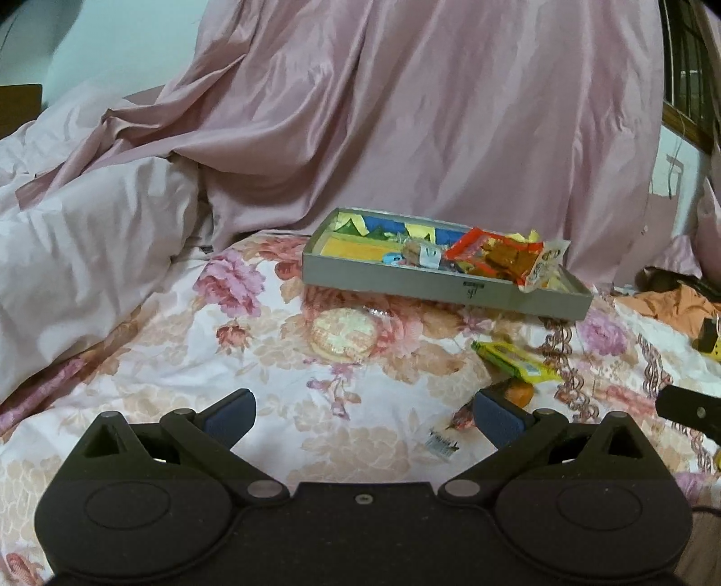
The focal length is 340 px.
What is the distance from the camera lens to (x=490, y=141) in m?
0.57

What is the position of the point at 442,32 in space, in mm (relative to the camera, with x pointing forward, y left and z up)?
(535, -170, 608)

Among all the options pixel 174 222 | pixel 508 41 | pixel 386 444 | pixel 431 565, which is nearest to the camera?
pixel 431 565

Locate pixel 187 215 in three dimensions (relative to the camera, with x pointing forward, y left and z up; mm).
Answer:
(437, 263, 141)

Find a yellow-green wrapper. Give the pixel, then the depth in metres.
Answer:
[518, 363], 0.315 metres

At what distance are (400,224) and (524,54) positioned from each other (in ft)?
1.50

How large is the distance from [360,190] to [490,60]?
39.9cm

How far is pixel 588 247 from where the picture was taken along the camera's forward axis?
0.67 metres

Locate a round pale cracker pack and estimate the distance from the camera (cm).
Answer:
[345,335], 35.8 cm

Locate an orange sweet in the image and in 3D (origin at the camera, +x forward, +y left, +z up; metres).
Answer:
(518,392), at (0.301, -0.152, -0.082)

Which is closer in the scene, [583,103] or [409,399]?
[409,399]

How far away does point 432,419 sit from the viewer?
292 millimetres

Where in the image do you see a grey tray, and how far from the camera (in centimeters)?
(442, 291), 34.9 centimeters

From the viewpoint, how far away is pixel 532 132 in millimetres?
566

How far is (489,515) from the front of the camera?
5.0 cm

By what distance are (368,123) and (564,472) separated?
70.3cm

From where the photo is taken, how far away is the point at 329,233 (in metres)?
0.51

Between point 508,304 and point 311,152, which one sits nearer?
point 508,304

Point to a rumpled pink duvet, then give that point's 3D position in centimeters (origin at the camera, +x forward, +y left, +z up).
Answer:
(81, 253), at (24.3, 28.1, 5.7)

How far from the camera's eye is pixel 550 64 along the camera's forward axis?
0.47 metres

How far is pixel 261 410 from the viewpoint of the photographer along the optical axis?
0.27m

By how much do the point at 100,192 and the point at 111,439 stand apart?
33.7cm
